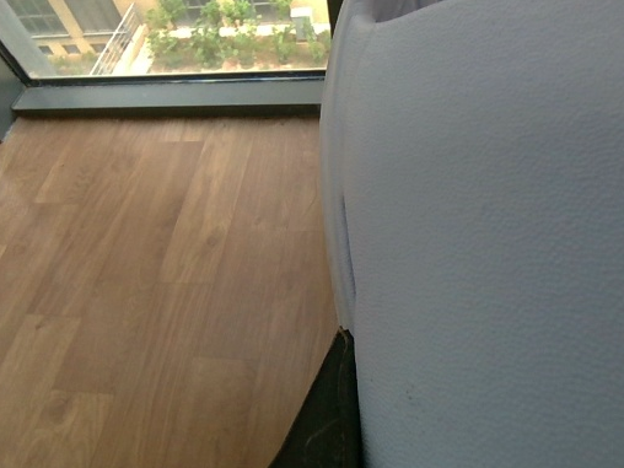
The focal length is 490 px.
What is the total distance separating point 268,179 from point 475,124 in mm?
857

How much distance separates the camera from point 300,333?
0.731m

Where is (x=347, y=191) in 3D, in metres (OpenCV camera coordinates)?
(0.006, -0.007, 0.084)

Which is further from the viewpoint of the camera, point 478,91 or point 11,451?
point 11,451

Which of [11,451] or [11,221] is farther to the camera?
[11,221]

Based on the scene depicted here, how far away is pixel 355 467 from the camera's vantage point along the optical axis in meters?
0.063

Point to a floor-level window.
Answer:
[173, 3]

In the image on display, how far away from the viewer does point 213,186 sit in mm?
921

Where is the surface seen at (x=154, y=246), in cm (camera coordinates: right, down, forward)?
(-27.7, 2.2, 86.3)

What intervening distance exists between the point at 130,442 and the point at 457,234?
0.726 metres

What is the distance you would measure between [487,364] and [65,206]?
101.5 cm

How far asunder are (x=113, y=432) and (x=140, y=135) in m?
0.598

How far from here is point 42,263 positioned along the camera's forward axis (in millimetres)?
878

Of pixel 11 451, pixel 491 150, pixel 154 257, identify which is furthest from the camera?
pixel 154 257

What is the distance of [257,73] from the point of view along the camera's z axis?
1030 mm

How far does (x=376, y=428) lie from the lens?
0.071m

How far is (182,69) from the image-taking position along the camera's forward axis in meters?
1.060

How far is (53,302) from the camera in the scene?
82.7cm
